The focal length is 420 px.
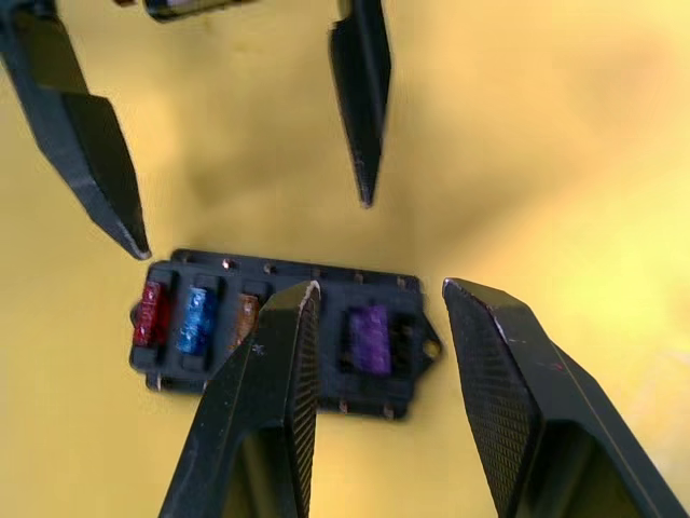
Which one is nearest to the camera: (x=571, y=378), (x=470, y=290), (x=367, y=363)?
(x=571, y=378)

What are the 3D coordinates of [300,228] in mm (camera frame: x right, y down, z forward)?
(-17, -11, 165)

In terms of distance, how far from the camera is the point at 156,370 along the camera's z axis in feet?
0.45

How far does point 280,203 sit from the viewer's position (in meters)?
0.17

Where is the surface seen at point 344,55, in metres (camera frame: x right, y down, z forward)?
(0.000, -0.058, 0.122)

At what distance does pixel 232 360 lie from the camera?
0.07 m

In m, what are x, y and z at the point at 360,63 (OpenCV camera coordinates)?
(0.005, -0.056, 0.122)

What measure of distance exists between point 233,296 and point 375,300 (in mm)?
48

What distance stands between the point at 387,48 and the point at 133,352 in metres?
0.12

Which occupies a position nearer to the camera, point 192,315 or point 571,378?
point 571,378

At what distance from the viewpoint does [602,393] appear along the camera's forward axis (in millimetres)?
61

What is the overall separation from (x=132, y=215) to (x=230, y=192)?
0.04m

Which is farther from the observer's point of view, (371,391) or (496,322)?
(371,391)

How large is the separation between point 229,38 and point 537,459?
0.18 meters

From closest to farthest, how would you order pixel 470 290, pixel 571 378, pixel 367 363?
pixel 571 378
pixel 470 290
pixel 367 363

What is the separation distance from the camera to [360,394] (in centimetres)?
13.4

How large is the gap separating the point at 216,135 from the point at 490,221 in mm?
115

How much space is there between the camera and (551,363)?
64 mm

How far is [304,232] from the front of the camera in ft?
0.54

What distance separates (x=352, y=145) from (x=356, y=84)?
0.057 ft

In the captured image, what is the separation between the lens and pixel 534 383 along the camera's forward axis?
6.2 cm

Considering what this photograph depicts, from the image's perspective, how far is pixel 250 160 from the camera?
0.558 ft

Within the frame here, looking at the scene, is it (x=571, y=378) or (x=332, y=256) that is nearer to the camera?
(x=571, y=378)
